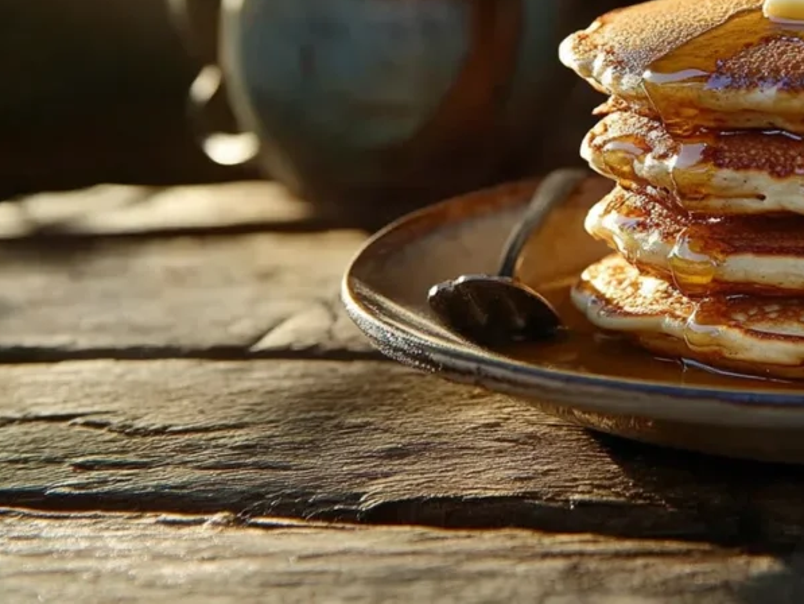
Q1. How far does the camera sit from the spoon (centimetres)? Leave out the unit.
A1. 41.7

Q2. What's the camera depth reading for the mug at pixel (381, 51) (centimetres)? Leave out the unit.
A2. 56.0

